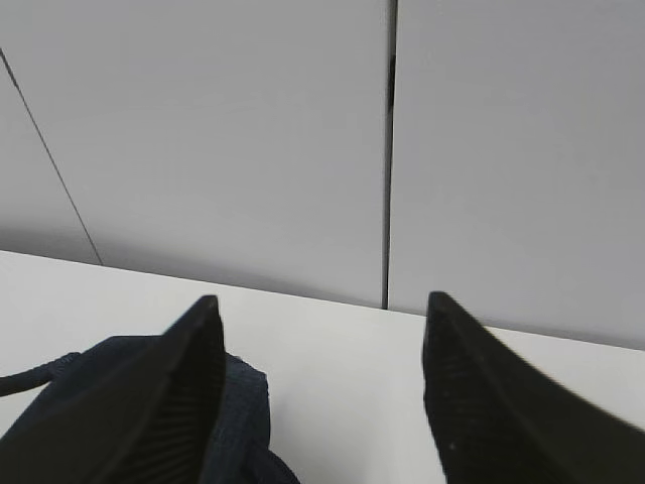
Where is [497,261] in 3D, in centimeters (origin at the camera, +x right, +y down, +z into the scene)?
(15.7, 3.4, 45.1)

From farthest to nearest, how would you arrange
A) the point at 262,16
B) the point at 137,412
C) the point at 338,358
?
the point at 338,358 → the point at 262,16 → the point at 137,412

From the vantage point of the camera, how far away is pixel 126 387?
7.8 centimetres

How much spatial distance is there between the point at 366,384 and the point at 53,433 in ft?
1.434

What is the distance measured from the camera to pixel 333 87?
37.8 cm

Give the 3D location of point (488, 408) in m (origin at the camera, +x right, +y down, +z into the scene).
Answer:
(0.026, 0.029, 0.079)

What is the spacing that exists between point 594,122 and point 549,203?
0.074 metres

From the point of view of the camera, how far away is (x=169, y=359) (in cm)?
8.6

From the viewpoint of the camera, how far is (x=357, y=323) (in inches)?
21.14

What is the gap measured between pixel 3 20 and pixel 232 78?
0.684 feet

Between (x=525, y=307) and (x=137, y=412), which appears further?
(x=525, y=307)

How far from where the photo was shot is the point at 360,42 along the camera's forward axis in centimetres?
35.0

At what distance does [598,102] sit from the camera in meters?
0.338

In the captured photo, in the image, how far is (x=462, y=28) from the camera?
0.328 metres

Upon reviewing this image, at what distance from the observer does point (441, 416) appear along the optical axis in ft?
0.338

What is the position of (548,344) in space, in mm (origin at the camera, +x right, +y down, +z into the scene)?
(221, 119, 491)

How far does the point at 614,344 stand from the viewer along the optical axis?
1.583ft

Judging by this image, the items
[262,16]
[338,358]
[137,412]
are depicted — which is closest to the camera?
[137,412]

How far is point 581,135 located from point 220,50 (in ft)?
0.900

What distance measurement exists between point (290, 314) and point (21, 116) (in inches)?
13.37

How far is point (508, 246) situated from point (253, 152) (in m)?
0.240

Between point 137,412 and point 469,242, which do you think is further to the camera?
point 469,242
